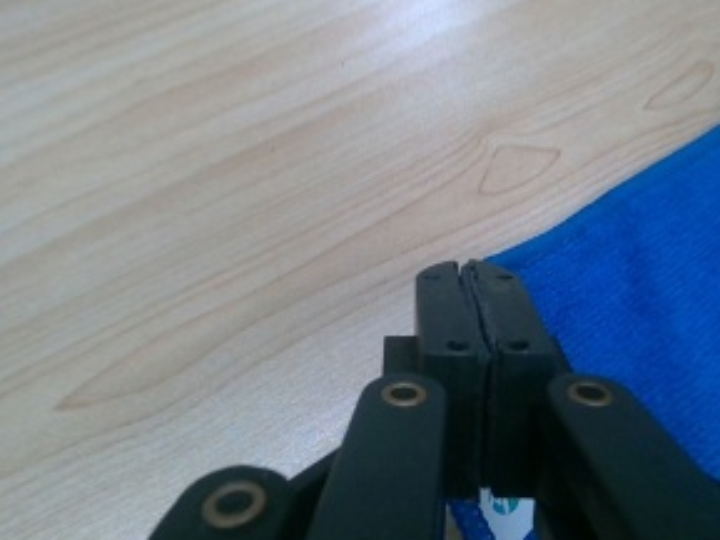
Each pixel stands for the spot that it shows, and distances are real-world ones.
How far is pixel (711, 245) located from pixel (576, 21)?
10.0cm.
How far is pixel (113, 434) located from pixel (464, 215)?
10.9cm.
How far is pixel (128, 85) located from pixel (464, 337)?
15.7cm.
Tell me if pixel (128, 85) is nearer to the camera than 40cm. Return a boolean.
True
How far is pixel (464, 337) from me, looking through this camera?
8.4cm.
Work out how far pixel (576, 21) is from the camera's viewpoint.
19.6cm.
